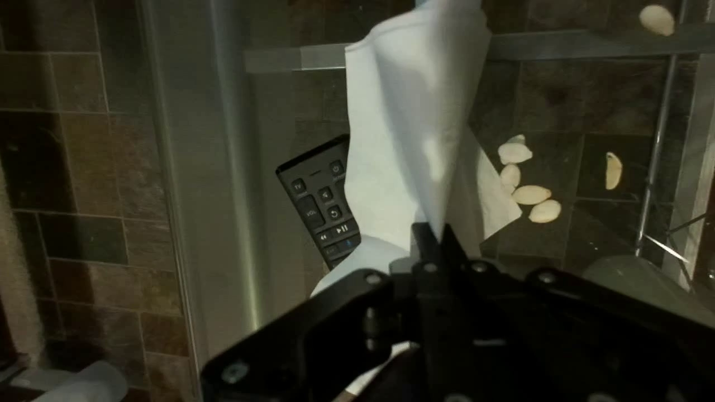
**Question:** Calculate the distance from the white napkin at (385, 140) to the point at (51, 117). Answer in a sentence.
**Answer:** Taking depth into account, the white napkin at (385, 140) and the point at (51, 117) are 133.7 cm apart.

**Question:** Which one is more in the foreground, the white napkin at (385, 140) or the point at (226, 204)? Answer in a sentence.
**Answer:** Between the white napkin at (385, 140) and the point at (226, 204), the one more in the foreground is the white napkin at (385, 140).

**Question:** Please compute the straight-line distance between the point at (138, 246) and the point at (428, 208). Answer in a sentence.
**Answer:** The distance of the point at (138, 246) from the point at (428, 208) is about 128.4 cm.

